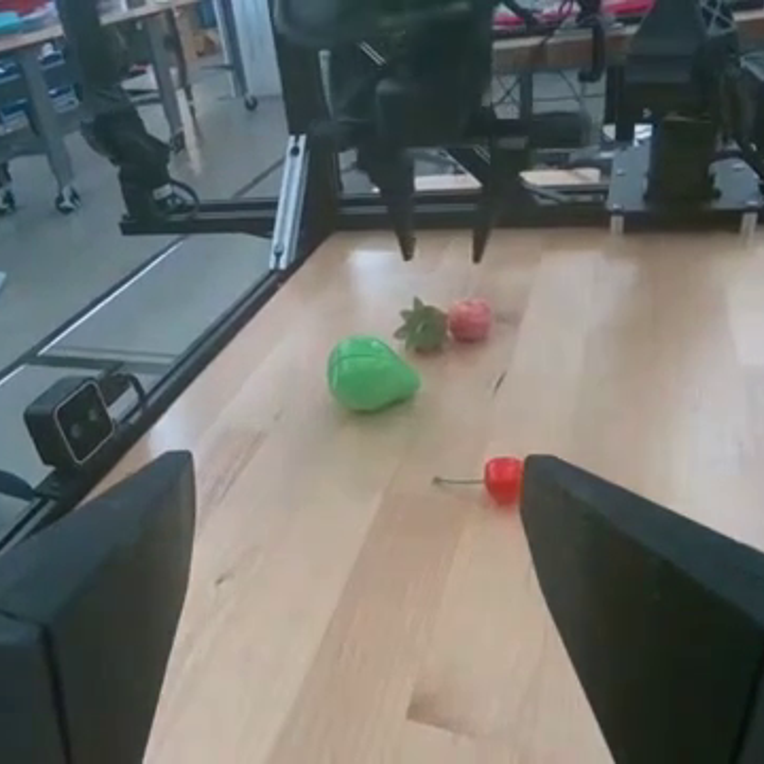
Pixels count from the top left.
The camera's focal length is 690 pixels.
**Question:** Give the distance from the end effector fingertips to the small red round toy fruit at (470, 315).
1. 4.1 cm 2. 9.0 cm 3. 43.2 cm 4. 19.7 cm
**Answer:** 3

